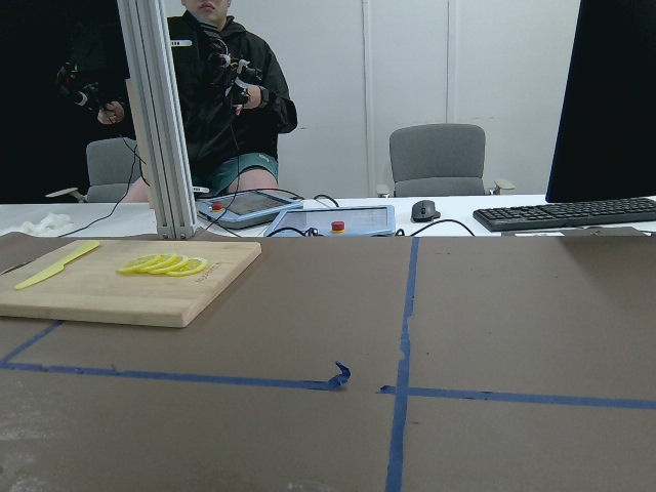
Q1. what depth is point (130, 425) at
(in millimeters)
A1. Roughly 371 mm.

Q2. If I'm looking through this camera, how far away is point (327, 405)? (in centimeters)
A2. 38.0 cm or so.

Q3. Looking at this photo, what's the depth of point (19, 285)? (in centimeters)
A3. I'd say 61.1 cm.

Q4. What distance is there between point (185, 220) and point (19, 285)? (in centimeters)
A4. Somewhere around 25.9 cm.

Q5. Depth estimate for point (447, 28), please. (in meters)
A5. Looks like 2.381 m.

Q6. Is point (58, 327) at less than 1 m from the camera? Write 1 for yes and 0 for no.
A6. 1

